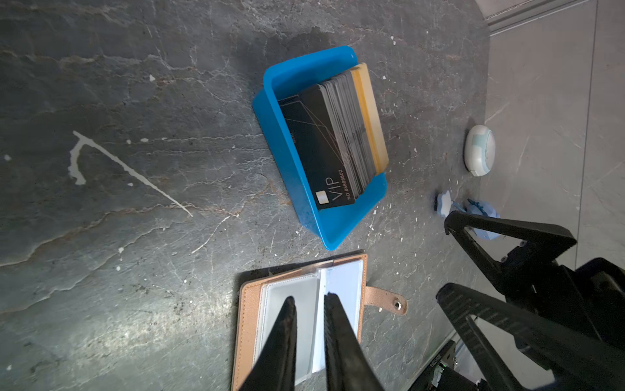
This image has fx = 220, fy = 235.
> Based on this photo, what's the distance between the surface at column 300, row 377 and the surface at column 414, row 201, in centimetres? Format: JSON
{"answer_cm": 27.2}
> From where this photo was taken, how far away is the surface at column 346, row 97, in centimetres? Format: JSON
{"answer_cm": 16.6}
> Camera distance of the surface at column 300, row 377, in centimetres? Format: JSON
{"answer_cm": 20.5}
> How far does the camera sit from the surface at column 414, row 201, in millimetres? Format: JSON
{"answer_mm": 353}
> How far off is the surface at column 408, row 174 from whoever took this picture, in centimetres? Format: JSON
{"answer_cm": 33.6}
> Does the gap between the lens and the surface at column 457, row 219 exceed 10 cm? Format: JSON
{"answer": true}
